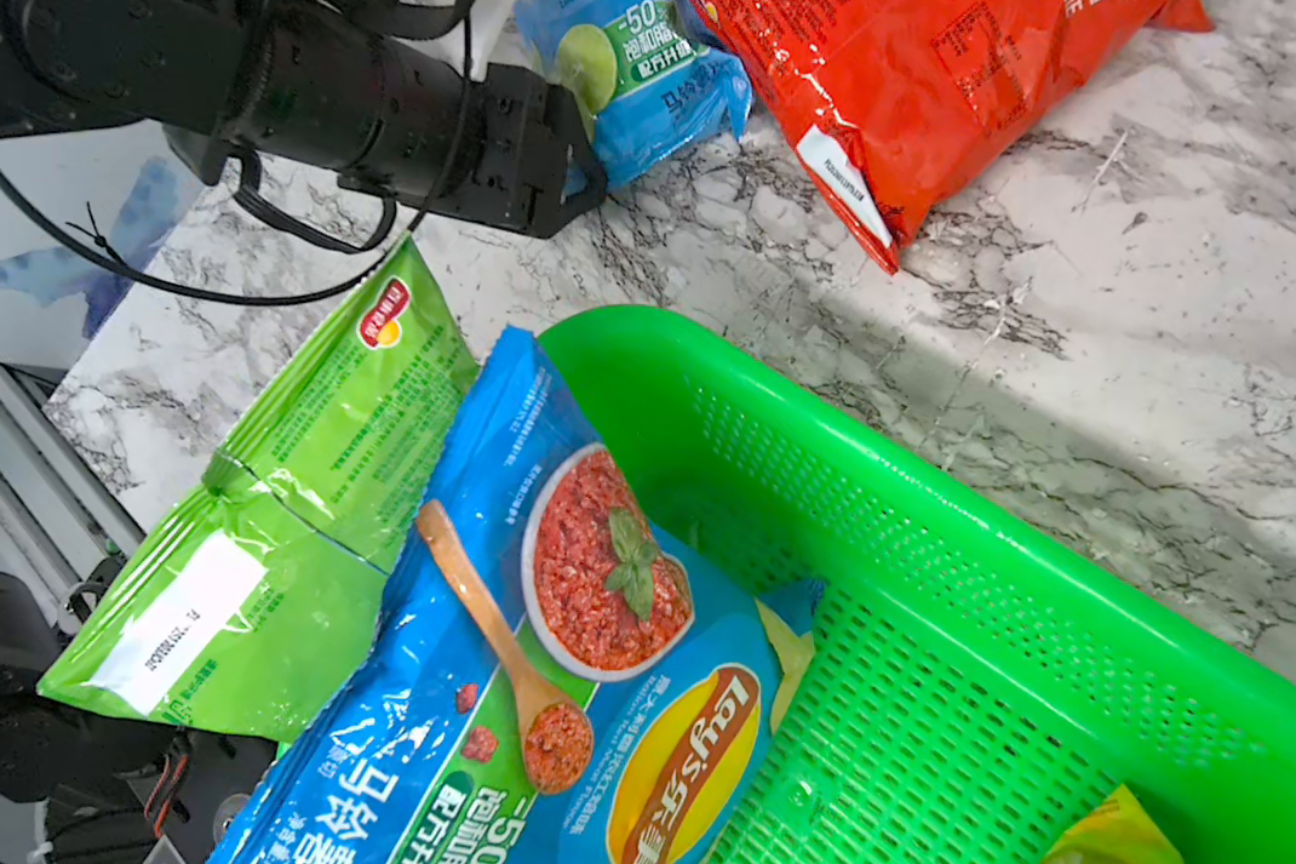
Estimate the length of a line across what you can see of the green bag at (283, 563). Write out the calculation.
Actual size ~ 14.7 cm
Edges: (158, 721), (461, 339)
Size in pixels = sqrt((461 - 158)**2 + (721 - 339)**2) = 488 px
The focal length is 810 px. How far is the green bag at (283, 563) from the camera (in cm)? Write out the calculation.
Distance = focal length * actual size / size in pixels = 810 * 14.7 / 488 = 24.4 cm
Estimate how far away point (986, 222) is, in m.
0.41
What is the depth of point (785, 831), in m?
0.36
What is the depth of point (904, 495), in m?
0.30
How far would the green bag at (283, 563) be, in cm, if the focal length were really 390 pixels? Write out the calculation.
Distance = focal length * actual size / size in pixels = 390 * 14.7 / 488 = 11.7 cm
